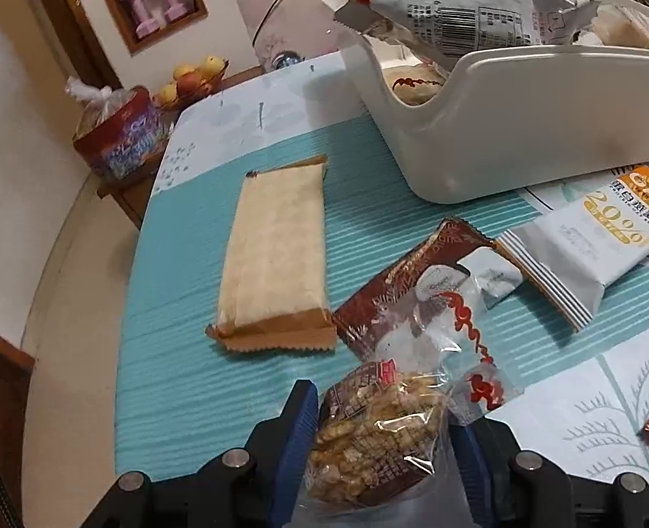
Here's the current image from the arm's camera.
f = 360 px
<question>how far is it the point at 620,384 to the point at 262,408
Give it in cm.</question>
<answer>15.3 cm.</answer>
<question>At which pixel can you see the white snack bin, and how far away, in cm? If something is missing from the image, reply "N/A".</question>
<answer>544,119, 12.9 cm</answer>
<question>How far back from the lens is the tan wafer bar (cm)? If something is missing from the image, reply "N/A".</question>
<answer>17.9 cm.</answer>
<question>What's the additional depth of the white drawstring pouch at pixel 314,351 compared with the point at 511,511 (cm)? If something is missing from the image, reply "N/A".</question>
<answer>N/A</answer>
